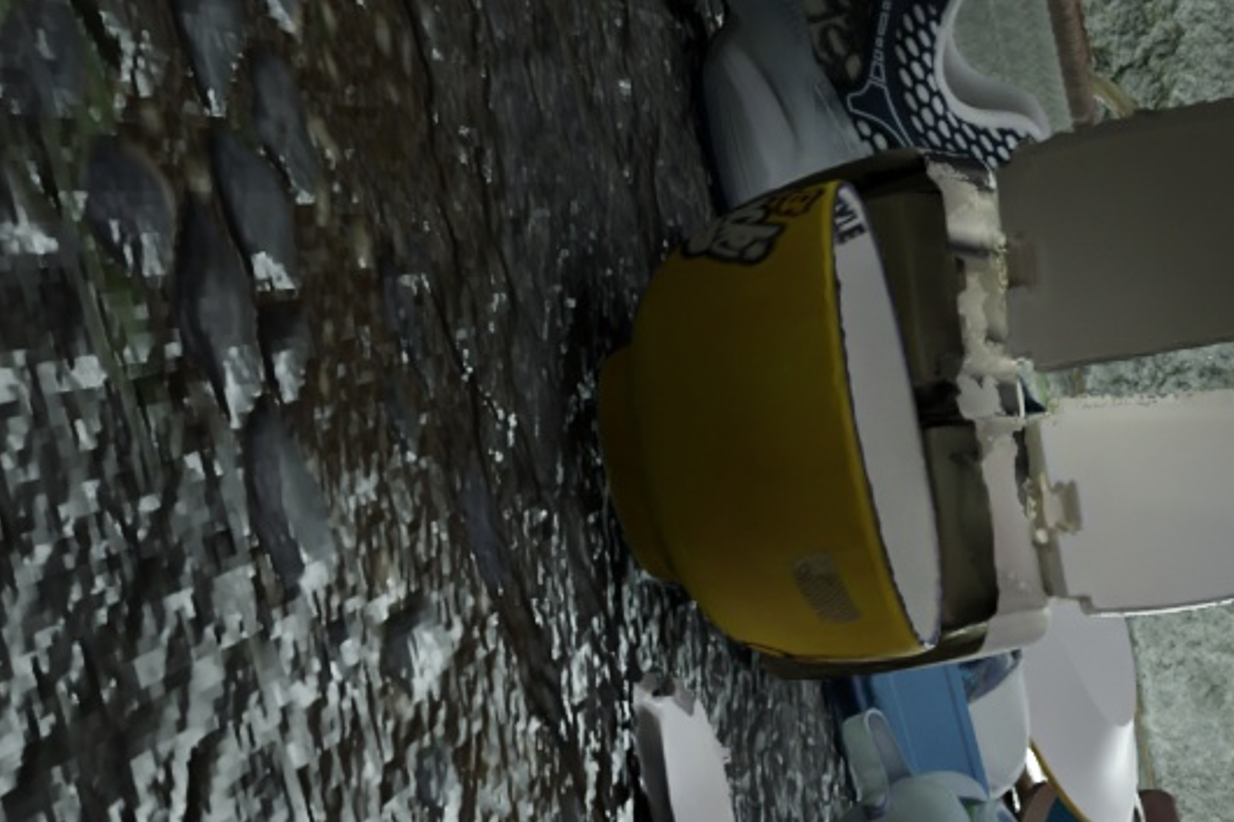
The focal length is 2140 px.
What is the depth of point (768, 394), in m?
0.493
